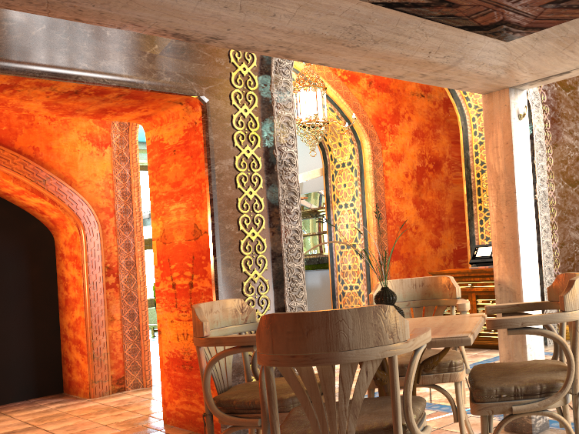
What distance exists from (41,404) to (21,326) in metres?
0.99

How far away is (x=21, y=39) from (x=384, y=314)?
3456 millimetres

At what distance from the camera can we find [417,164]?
37.1 feet

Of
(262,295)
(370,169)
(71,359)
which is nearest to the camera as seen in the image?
(262,295)

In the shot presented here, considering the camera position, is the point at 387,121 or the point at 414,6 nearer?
the point at 414,6

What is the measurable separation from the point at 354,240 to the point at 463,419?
7009mm

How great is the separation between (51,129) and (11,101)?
2664 mm

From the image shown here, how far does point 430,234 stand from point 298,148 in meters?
3.37

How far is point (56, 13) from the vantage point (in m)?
3.02

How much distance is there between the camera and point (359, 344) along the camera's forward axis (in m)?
2.58

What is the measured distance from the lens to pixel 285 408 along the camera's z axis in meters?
3.50

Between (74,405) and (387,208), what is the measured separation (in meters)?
5.34

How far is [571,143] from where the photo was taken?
8.57m

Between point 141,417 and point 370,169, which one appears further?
point 370,169

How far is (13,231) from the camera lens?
341 inches

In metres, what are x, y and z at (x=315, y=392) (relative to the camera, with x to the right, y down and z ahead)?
(0.12, 0.70, 2.66)

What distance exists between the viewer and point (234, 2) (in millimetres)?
2981

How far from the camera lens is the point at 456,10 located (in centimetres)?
322

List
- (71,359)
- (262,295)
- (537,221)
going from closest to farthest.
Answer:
(262,295), (537,221), (71,359)

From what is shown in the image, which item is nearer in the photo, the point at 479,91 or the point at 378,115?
the point at 479,91

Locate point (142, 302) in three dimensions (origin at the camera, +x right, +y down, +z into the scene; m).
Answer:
(-1.66, 1.02, 8.44)

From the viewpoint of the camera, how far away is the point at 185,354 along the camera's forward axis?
5.92 meters

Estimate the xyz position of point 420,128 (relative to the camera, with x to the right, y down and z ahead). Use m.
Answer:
(2.24, -1.57, 11.41)
